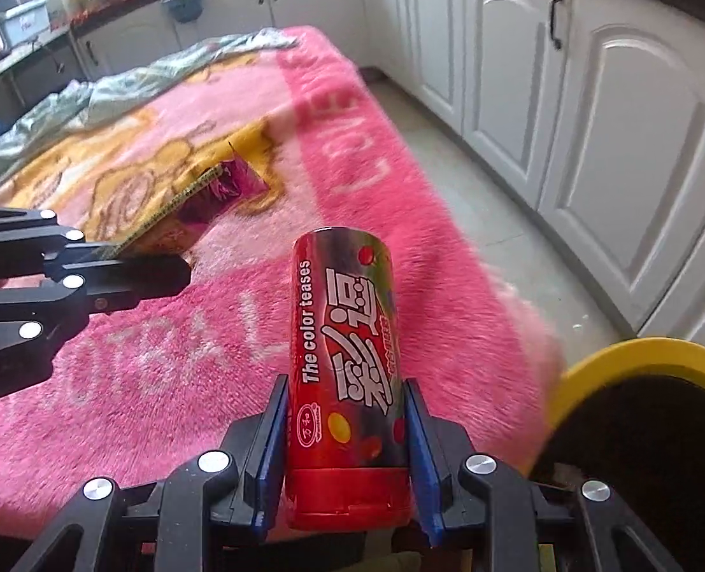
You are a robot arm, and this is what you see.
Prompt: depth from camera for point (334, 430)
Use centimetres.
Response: Depth: 9.2 centimeters.

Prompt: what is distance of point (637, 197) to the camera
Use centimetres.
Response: About 54.7 centimeters.

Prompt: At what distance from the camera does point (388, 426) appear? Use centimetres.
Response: It's roughly 9.6 centimeters from the lens.

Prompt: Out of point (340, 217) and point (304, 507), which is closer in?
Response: Point (304, 507) sits closer.

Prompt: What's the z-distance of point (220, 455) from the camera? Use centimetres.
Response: 7.9 centimeters.

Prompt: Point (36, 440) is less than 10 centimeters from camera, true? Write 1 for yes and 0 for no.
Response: 0

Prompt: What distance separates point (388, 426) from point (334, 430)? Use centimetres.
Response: approx 1.4 centimeters

